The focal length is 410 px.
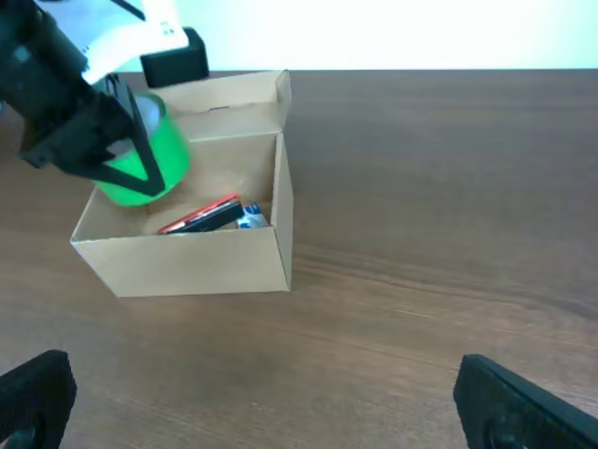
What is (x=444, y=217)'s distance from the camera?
1.487 feet

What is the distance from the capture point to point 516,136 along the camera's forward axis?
528 millimetres

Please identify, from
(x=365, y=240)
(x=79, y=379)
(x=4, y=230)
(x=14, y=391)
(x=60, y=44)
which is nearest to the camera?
(x=14, y=391)

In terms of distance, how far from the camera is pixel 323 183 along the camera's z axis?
0.511 meters

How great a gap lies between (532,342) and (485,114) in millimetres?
332

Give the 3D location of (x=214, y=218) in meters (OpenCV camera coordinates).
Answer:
(-0.098, -0.006, 0.462)

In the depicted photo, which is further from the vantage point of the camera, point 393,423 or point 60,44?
point 393,423

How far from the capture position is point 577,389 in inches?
12.80

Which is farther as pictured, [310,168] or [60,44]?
[310,168]

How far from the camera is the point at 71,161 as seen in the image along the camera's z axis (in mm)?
254

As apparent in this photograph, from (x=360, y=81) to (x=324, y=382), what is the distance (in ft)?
1.606

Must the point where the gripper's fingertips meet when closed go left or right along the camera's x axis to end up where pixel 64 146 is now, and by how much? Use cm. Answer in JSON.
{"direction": "left", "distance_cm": 13.8}

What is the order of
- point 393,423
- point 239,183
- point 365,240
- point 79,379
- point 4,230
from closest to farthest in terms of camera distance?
point 393,423 → point 79,379 → point 365,240 → point 239,183 → point 4,230

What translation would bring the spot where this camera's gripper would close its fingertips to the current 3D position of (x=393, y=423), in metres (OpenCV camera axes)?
(0.081, 0.120, 0.226)

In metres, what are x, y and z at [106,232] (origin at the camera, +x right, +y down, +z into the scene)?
(-0.205, 0.009, 0.413)

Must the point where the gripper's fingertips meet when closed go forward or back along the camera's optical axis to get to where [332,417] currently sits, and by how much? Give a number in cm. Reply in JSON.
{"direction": "forward", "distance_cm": 23.3}

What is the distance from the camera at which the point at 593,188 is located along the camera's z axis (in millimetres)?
456

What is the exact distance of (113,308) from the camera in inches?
16.54

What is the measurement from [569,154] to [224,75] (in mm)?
562

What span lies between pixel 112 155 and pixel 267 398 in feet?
0.777

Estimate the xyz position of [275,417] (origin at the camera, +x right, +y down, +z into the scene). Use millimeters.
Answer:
(-20, 158, 332)

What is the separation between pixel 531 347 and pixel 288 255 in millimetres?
225

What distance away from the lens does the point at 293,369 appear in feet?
1.171

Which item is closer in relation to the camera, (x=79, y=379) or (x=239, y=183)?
(x=79, y=379)

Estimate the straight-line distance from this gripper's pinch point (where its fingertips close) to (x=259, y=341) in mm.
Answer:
295

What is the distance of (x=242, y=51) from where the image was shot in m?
0.732

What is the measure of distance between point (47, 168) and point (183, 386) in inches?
17.97
